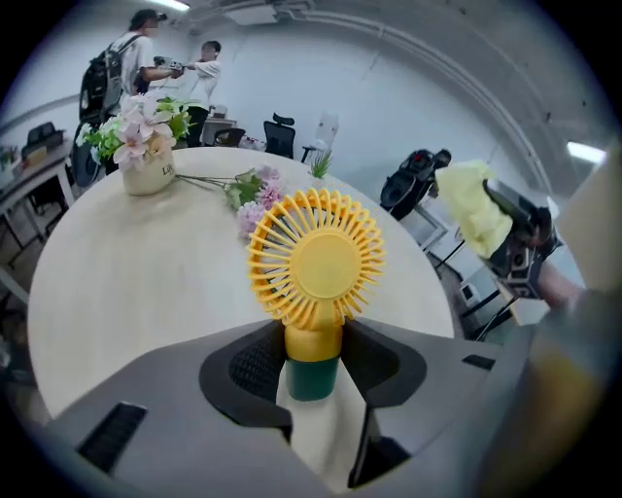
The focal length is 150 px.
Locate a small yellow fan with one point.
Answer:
(316,258)

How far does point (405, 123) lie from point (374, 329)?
9.953 feet

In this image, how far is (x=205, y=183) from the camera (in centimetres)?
29.2

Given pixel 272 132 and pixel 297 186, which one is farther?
pixel 272 132

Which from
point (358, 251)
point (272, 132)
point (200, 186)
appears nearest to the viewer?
point (358, 251)

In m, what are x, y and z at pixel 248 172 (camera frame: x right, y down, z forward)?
(-0.115, -0.140, 0.244)

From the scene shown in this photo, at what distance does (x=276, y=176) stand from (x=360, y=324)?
10.52 inches

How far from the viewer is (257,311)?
0.152 metres

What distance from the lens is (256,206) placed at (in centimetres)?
20.1

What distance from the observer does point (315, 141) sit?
6.983 ft

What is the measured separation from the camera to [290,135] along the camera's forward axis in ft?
6.497

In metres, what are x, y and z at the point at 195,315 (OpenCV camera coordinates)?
(-0.120, 0.071, 0.124)

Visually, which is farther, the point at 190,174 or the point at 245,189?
the point at 190,174

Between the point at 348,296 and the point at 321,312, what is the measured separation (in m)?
0.018

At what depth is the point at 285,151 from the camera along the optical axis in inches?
80.72

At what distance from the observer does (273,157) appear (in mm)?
632

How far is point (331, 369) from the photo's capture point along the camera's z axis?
0.081 metres

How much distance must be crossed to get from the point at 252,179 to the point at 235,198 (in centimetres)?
4.5
